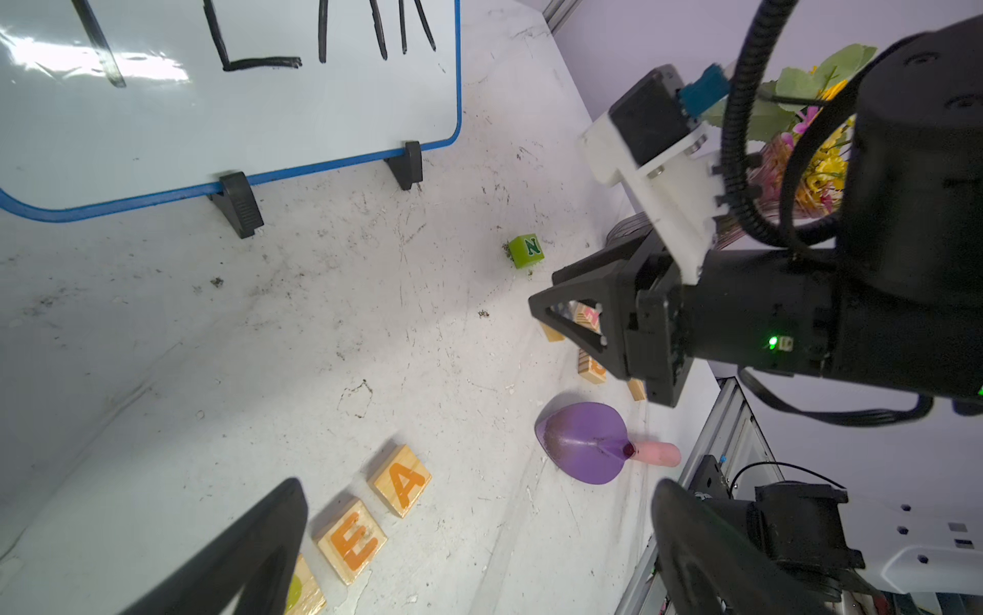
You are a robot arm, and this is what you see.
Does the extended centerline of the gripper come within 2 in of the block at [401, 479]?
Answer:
No.
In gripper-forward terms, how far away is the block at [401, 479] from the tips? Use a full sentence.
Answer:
Measured along the approach axis, the fingertips are short of the block at [401, 479] by 9.0 cm.
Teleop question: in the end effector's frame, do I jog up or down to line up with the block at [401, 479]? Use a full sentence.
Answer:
In the gripper frame, pointing straight at the block at [401, 479] requires the gripper to move down.
